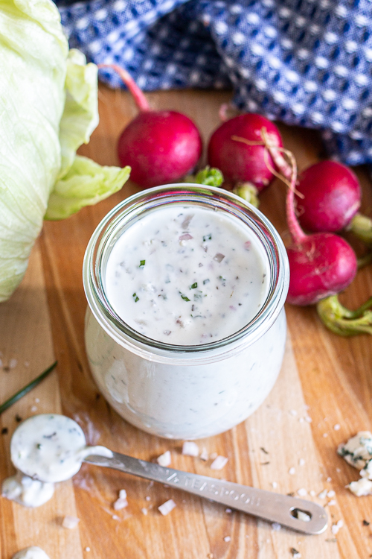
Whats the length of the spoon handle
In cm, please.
7.9 centimeters

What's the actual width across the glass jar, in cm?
7.7 centimeters

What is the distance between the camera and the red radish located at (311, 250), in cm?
32.3 centimeters

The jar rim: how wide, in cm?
6.2 centimeters

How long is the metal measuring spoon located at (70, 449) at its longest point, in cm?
10.7 centimeters

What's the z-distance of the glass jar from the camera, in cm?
25.6 centimeters

